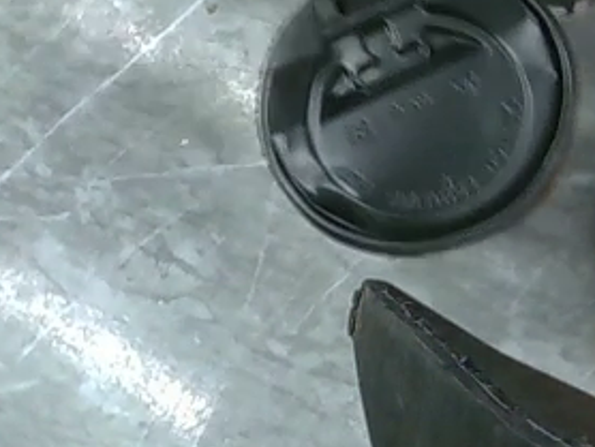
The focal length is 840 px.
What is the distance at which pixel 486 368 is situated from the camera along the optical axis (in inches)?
4.15

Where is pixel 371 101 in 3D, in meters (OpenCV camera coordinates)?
(0.020, -0.034, 0.242)

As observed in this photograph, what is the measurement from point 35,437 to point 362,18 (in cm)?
25.7

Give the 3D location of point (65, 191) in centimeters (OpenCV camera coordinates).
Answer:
(-11.2, -1.5, 39.4)

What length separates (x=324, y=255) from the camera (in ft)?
1.188

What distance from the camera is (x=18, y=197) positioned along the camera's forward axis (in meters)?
0.400

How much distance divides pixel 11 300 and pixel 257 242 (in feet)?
0.416

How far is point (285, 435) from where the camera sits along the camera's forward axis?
0.359 m

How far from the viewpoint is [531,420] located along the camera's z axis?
0.090 m

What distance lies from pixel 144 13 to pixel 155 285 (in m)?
0.129

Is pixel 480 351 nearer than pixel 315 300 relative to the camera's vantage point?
Yes

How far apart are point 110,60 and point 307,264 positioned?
137 mm

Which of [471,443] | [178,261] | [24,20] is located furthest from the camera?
[24,20]

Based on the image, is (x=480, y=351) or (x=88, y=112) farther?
(x=88, y=112)

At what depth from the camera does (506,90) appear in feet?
0.774

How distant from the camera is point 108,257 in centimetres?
38.6

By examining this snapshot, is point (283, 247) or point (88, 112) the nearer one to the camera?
point (283, 247)

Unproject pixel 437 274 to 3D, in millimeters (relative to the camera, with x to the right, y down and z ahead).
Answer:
(55, 20, 352)

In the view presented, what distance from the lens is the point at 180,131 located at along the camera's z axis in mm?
383

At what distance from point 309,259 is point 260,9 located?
0.378 ft

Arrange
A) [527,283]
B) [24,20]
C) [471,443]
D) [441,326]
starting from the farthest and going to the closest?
[24,20] > [527,283] > [441,326] > [471,443]

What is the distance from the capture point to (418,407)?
0.380 ft

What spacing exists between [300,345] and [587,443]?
28.2cm
